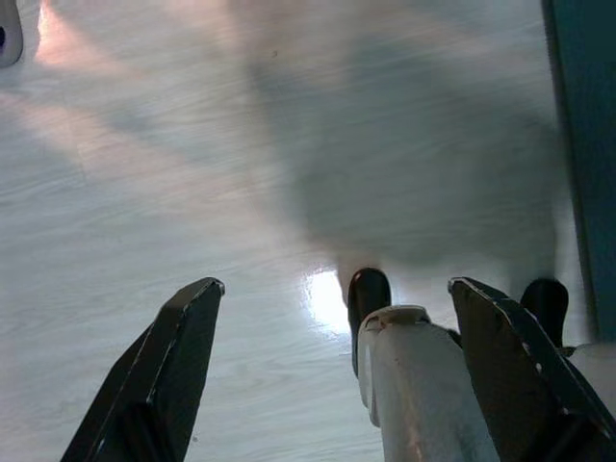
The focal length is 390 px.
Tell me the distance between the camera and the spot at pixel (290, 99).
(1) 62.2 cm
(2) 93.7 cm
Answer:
1
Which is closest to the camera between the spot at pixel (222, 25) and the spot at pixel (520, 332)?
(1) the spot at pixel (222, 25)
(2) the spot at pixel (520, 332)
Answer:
2
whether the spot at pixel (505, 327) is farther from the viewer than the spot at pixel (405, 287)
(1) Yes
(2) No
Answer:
2
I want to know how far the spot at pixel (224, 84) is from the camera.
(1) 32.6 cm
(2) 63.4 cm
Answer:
2
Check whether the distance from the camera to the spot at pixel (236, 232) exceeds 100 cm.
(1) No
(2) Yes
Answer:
1
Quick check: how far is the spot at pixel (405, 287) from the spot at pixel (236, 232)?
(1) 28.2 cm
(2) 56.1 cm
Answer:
1
